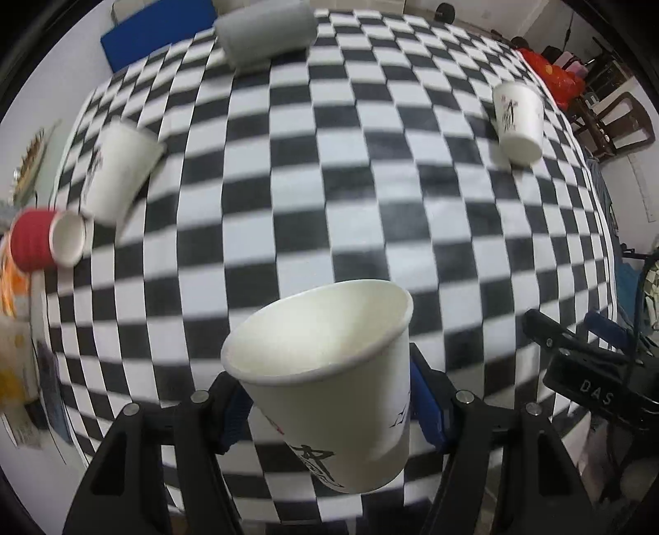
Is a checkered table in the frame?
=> Yes.
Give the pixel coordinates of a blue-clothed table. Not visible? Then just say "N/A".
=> N/A
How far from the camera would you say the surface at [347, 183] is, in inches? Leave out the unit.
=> 8.5
